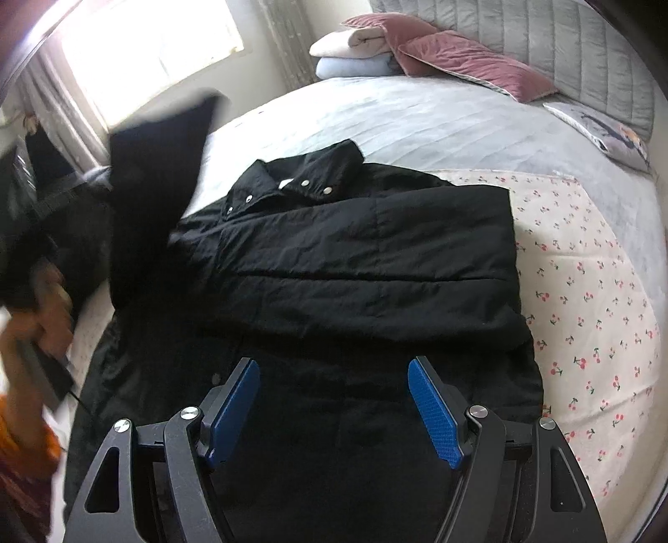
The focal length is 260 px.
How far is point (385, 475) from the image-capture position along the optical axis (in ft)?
0.482

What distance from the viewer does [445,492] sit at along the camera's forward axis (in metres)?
0.125

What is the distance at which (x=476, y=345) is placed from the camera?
0.171m

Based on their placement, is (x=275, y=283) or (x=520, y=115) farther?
(x=520, y=115)

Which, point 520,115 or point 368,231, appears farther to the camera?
point 520,115

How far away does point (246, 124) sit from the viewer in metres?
0.822

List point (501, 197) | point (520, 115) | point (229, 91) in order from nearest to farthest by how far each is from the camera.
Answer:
point (501, 197) → point (520, 115) → point (229, 91)

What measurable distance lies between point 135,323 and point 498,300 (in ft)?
1.414

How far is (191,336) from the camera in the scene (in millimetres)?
255

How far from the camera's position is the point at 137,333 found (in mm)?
278

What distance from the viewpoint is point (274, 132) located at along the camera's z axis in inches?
25.32

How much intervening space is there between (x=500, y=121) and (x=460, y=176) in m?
0.347

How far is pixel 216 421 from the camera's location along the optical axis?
0.229 ft

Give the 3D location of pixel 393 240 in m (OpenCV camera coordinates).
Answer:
(0.056, -0.049, 0.237)

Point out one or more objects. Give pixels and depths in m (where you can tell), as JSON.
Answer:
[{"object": "grey headboard", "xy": [563, 37]}, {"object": "cherry-print sheet", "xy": [583, 293]}, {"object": "black coat", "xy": [355, 258], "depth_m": 0.240}, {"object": "grey bed", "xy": [438, 121], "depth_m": 0.463}]

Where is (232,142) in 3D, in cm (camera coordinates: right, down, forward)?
(-34.2, -50.1, 71.1)

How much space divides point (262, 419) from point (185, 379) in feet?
0.351

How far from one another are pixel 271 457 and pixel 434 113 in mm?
735
